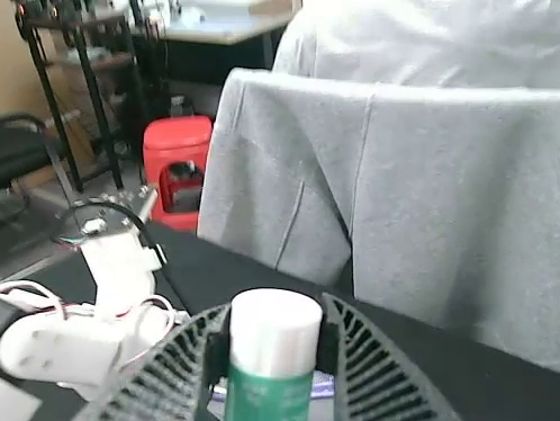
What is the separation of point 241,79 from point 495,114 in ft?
1.101

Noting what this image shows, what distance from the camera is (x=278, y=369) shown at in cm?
11.7

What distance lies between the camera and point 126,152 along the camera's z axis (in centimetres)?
271.0

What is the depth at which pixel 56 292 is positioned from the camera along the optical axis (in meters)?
0.717

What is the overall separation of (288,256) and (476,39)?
39.9 cm

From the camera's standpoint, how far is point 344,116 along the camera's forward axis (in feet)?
2.153

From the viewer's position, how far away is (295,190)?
74.3cm

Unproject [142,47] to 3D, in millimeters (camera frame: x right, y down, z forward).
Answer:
(-659, -778, 2511)

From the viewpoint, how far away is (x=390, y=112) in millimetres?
626

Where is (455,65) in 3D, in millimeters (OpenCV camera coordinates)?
(236, -194, 686)

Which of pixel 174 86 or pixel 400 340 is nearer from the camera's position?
pixel 400 340

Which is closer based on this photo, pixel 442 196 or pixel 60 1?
pixel 442 196

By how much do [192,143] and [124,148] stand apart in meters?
0.895

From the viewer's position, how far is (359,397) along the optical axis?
0.311 feet

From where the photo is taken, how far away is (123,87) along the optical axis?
8.254 ft

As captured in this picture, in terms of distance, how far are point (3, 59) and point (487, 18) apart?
2.355 metres

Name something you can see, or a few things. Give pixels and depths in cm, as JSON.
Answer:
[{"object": "cylindrical glue stick", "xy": [264, 400], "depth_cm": 11.9}]
